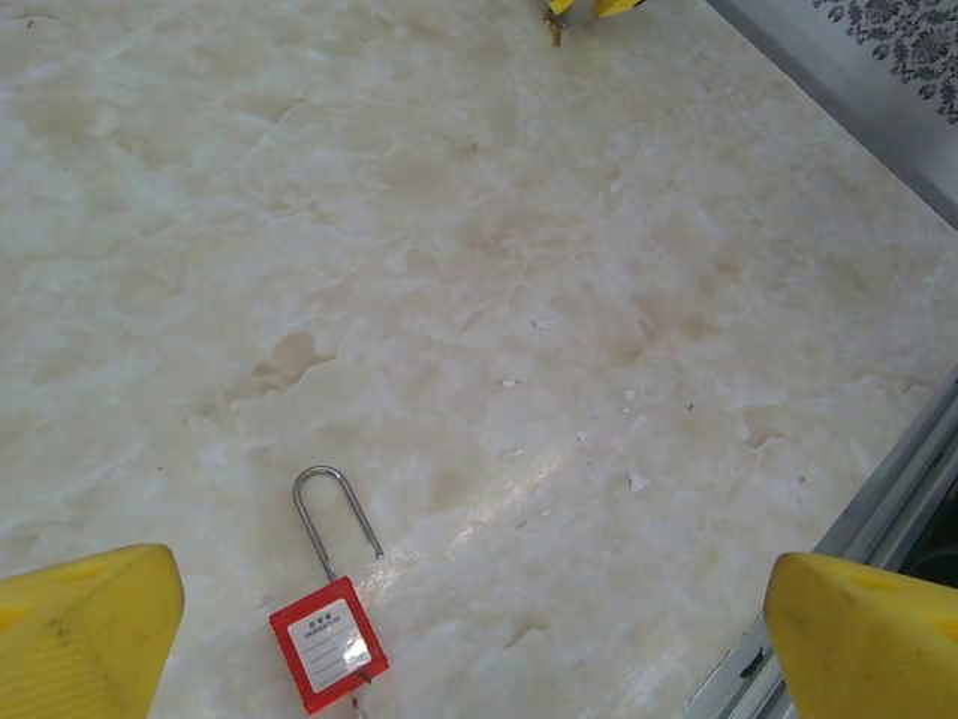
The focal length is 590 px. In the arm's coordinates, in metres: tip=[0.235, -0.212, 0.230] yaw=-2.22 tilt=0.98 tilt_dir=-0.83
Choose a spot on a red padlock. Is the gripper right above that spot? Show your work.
Red padlock: pixel (327, 652)
Spot straight below the gripper: (354, 647)
Gap right in the image ≈ -0.011 m
Gap up in the image ≈ -0.002 m
Image right, in the arm's axes = (cos(yaw), sin(yaw)) = (cos(-2.22), sin(-2.22)) = (-0.605, -0.797)
Image up, in the arm's axes = (-sin(yaw), cos(yaw)) = (0.797, -0.605)
Move = gap right · image right + gap up · image up = -0.011 · (-0.605, -0.797) + (-0.002) · (0.797, -0.605) = (0.005, 0.010) m
Goal = tip + move = (0.235, -0.212) + (0.005, 0.010) = (0.240, -0.202) m
Distance to move = √(0.005² + 0.010²) = 0.011 m
Lined up (within 0.02 m)? 0.011 < 0.02, so yes
